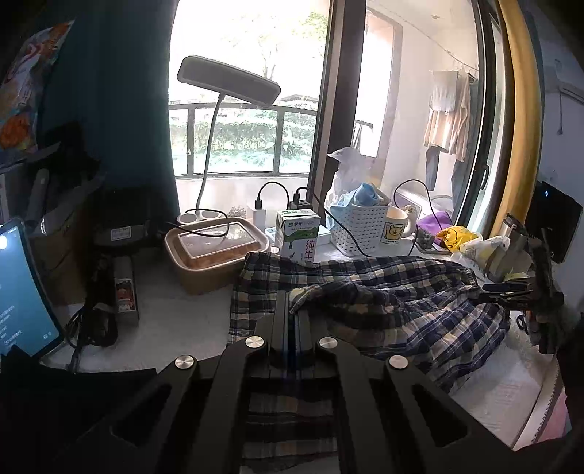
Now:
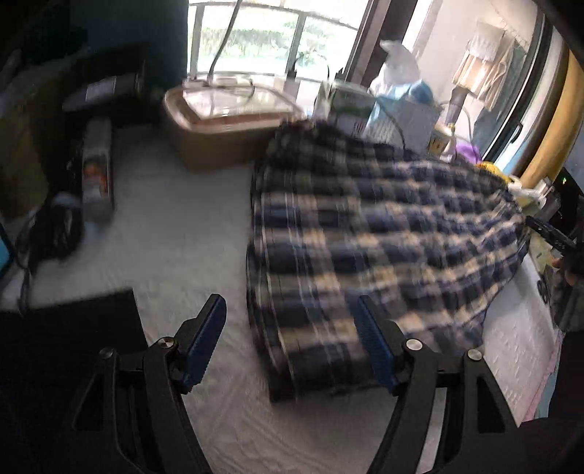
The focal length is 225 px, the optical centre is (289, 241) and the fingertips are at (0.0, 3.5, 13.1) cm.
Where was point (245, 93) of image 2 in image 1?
[222, 229]
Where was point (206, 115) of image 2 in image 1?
[194, 255]
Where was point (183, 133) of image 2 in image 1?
[180, 270]
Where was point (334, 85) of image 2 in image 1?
[284, 216]
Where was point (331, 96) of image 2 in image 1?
[283, 227]
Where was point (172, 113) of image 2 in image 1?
[171, 252]
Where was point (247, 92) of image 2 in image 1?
[224, 228]
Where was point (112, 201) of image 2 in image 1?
[138, 313]
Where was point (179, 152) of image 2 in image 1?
[181, 278]
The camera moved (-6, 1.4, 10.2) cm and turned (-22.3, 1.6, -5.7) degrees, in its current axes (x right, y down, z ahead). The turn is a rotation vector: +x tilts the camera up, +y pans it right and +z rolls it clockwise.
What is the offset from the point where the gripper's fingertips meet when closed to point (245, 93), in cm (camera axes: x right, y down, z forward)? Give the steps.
In image 1: (222, 229)
Lens distortion: too large to triangulate
Estimated depth ≈ 23.3 cm
Right of the camera ≈ -5.6 cm
Down from the camera ≈ -18.6 cm
From the fingertips = (right, down, depth) - fingertips = (-5.6, -18.6, 23.3) - (0.0, 3.5, 13.1) = (-5.6, -22.1, 10.2) cm
Between the fingers? no
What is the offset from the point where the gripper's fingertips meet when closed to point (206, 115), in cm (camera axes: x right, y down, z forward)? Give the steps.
In image 1: (194, 255)
Lens distortion: too large to triangulate
Estimated depth ≈ 18.3 cm
Right of the camera ≈ -8.2 cm
Down from the camera ≈ -12.3 cm
From the fingertips = (right, down, depth) - fingertips = (-8.2, -12.3, 18.3) - (0.0, 3.5, 13.1) = (-8.2, -15.8, 5.2) cm
Between the fingers? no
